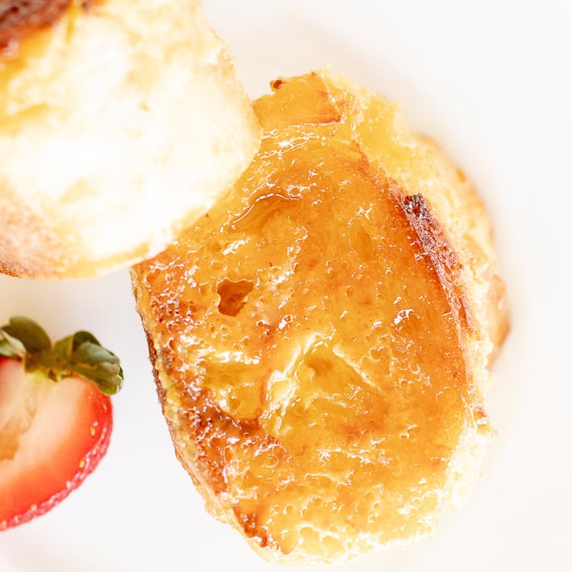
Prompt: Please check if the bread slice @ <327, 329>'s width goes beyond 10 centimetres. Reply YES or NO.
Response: NO

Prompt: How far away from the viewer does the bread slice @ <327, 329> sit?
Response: About 20.0 centimetres.

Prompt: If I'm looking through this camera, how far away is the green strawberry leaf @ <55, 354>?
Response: 22.7 centimetres from the camera.

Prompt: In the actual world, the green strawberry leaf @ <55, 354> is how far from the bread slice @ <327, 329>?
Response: About 5.7 centimetres.

